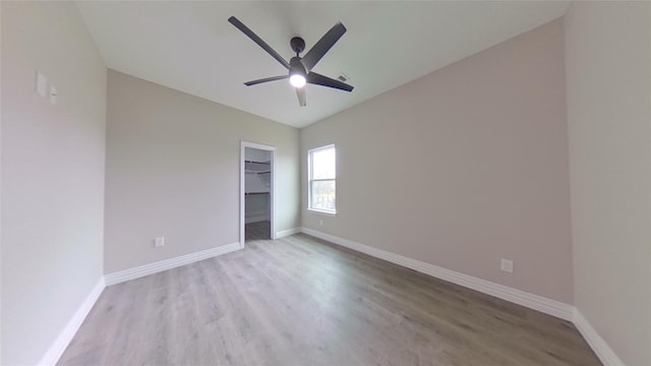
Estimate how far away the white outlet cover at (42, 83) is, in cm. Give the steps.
Edge pixels: (42, 73), (41, 96)
True span ~ 14.5 cm
Apparent span = sqrt((42 - 41)**2 + (96 - 73)**2) = 23 px
Focal length ~ 200 px
Distance = focal length * true span / apparent span = 200 * 14.5 / 23 = 126.1 cm
